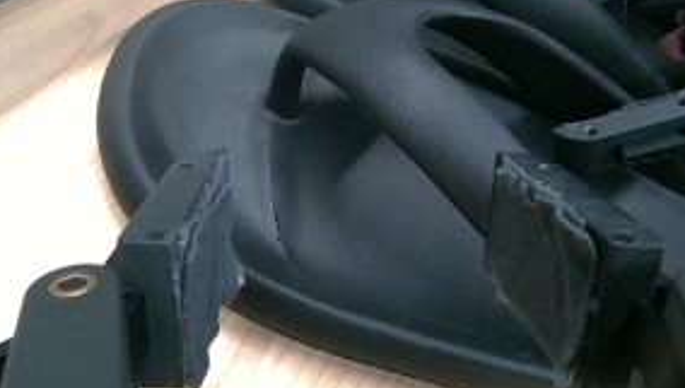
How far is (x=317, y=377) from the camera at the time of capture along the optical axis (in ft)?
0.523

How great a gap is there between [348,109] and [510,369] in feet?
0.317

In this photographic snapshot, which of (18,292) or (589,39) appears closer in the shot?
(18,292)

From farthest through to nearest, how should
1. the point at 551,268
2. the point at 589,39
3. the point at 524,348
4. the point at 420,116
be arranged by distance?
the point at 589,39 > the point at 524,348 > the point at 420,116 > the point at 551,268

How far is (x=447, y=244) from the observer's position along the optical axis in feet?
0.555

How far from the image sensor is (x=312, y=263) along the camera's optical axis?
5.99 inches

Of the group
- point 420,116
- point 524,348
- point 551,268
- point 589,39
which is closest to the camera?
point 551,268

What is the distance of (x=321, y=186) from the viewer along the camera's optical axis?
168 mm

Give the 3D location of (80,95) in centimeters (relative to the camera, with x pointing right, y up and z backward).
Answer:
(-8.9, 3.4, -17.2)

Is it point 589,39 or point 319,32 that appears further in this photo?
point 589,39

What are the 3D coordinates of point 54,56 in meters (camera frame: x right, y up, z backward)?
(-0.100, 0.048, -0.175)

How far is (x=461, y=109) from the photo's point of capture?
0.133 meters

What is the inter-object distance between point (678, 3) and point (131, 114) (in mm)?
195

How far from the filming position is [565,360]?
82mm

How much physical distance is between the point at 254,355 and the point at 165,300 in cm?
9.2

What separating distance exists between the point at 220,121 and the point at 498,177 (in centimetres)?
9.8

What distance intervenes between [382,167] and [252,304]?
0.205 ft

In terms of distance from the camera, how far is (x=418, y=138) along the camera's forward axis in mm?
131

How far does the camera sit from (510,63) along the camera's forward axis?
0.190 meters

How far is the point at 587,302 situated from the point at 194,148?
121 millimetres

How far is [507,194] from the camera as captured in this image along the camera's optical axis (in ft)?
0.319

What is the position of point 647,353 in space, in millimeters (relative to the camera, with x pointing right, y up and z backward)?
(41, -21, -73)
